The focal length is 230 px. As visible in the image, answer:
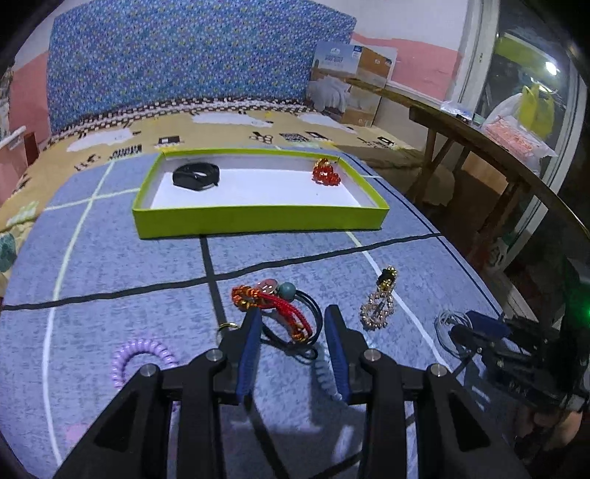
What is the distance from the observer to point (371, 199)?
0.935 feet

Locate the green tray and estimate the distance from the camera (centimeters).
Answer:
[258, 221], 21.1 centimeters

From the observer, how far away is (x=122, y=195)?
8.98 inches

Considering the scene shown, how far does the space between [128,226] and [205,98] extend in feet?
4.129

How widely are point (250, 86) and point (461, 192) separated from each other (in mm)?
1382

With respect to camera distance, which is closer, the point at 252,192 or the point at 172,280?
the point at 172,280

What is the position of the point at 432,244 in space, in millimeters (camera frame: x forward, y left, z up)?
(279, -199, 13)

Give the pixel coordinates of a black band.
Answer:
(196, 176)

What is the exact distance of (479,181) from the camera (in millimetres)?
868

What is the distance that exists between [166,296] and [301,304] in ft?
0.345

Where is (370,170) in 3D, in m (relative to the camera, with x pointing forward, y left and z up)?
(0.423, -0.161, 0.169)

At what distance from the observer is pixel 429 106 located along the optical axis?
0.351m

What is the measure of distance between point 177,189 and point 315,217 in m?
0.176

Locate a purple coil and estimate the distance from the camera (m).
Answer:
(142,356), 0.115 m

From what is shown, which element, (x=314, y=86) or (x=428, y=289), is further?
(x=314, y=86)

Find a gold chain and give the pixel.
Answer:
(380, 306)

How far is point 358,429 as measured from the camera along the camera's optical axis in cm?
10.8

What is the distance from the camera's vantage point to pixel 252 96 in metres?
1.155

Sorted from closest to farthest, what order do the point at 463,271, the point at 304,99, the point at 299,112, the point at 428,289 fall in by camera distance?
the point at 428,289
the point at 463,271
the point at 299,112
the point at 304,99

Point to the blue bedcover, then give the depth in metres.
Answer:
(111,265), 0.156 metres

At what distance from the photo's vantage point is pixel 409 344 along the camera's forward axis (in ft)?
0.527

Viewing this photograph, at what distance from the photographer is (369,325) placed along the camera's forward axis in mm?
166
